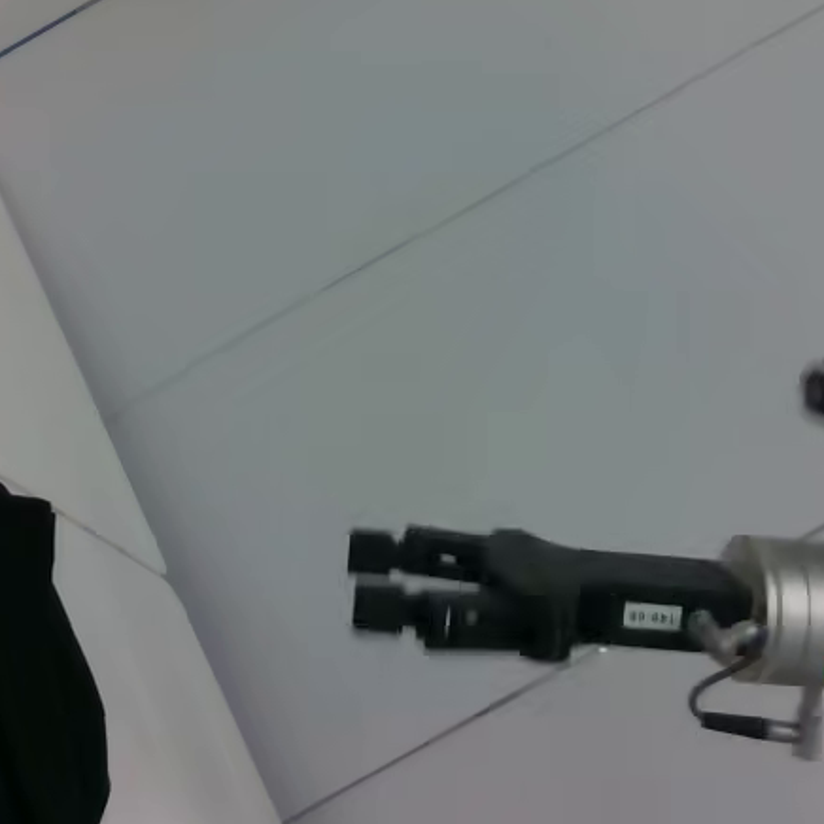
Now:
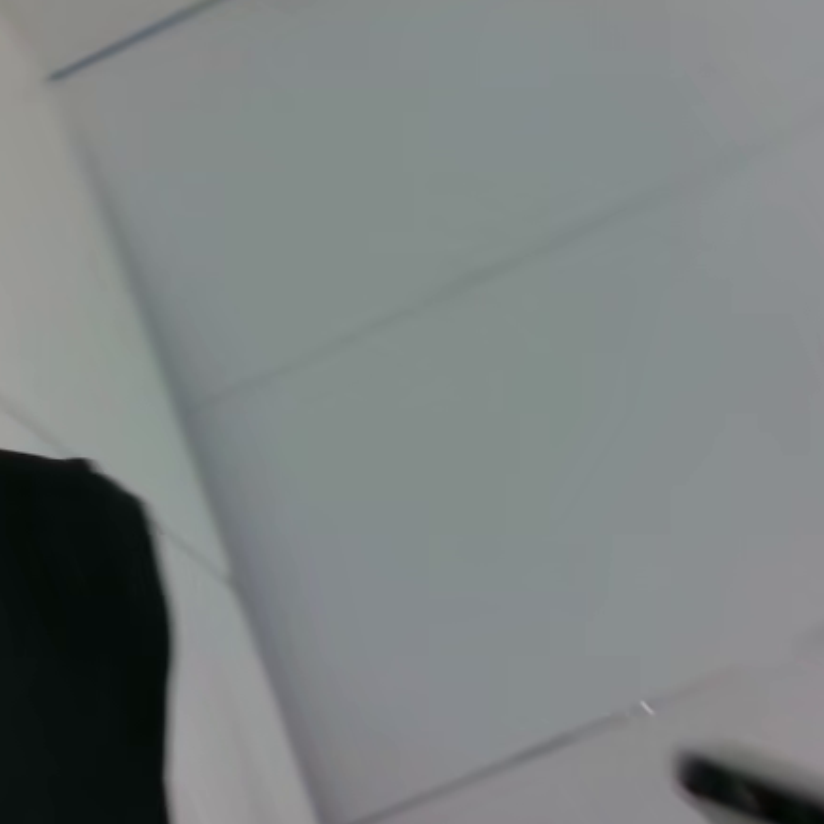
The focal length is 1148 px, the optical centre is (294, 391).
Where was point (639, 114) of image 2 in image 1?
[539, 79]
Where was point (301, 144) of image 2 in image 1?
[207, 132]
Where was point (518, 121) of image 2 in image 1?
[421, 95]
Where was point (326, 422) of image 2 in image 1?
[253, 410]
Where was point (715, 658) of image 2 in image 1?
hidden
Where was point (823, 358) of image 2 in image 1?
[734, 307]
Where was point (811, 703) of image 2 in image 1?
hidden
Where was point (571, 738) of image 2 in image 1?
[519, 702]
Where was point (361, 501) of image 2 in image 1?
[295, 487]
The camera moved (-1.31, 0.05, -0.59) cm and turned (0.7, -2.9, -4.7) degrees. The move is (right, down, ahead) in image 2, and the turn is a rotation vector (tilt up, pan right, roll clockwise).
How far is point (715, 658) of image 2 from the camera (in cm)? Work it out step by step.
Match in image 1: hidden, so can't triangulate
Depth by eye: about 82.2 cm
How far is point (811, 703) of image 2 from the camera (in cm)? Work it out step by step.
Match in image 1: hidden, so can't triangulate
Depth by eye: about 79.7 cm
